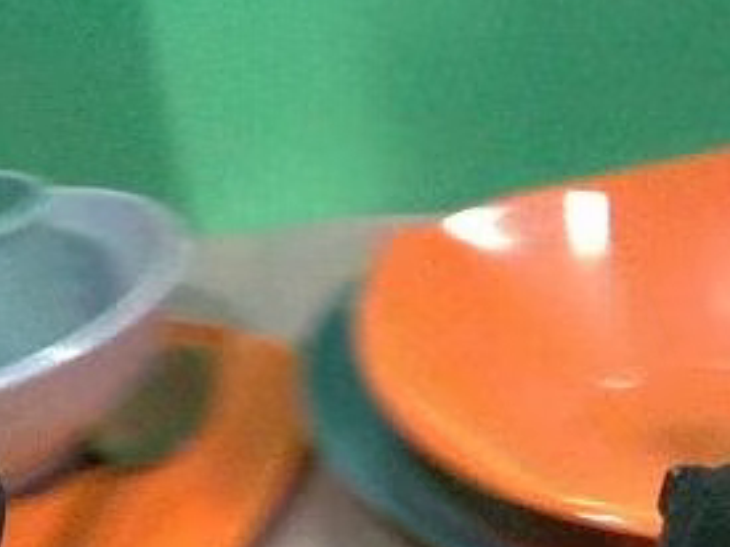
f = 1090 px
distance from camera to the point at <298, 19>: 45.5 cm
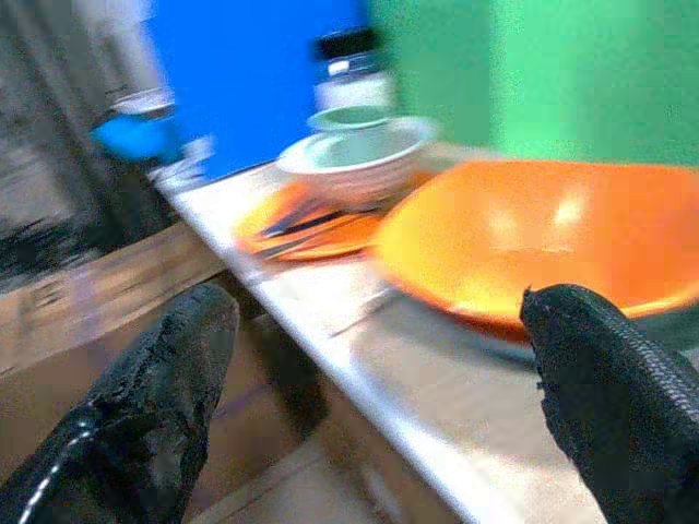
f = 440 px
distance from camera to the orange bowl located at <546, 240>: 29.6 cm
